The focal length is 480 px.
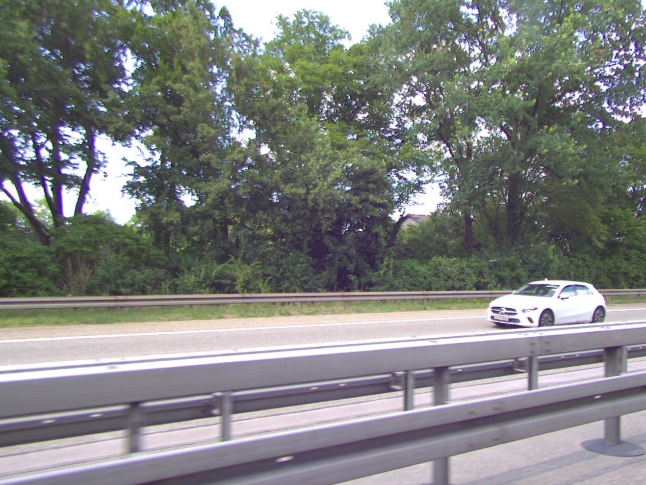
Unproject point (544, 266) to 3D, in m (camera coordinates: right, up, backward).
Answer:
(12.86, -1.35, -27.45)

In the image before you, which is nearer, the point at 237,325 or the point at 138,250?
the point at 237,325

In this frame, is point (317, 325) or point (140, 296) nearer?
point (317, 325)

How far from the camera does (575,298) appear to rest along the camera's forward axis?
14.7 m

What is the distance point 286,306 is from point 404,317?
4321 mm

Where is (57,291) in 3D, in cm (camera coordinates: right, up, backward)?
(-891, -161, -1657)

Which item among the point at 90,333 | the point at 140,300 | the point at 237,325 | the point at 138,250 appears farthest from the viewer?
the point at 138,250

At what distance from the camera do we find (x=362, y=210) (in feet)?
71.4

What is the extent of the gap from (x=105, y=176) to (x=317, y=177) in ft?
28.2

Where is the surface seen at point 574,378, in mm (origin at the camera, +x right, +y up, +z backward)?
(4035, -2083, -7490)

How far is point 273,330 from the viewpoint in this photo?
1266 cm

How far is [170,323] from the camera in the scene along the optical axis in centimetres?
1379

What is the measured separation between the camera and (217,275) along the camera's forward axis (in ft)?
64.8

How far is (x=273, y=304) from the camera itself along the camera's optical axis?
17.7 metres

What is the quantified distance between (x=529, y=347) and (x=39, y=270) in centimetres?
1777

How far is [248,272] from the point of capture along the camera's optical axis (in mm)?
19707

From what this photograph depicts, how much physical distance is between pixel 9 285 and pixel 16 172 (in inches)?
312

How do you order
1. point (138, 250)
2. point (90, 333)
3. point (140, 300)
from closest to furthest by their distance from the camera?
1. point (90, 333)
2. point (140, 300)
3. point (138, 250)

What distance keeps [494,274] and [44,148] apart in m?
23.3

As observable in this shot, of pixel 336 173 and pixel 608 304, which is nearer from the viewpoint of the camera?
pixel 608 304

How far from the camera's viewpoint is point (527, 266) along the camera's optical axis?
27.6 metres

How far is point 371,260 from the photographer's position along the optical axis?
2390 centimetres

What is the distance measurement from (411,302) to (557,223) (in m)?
21.4
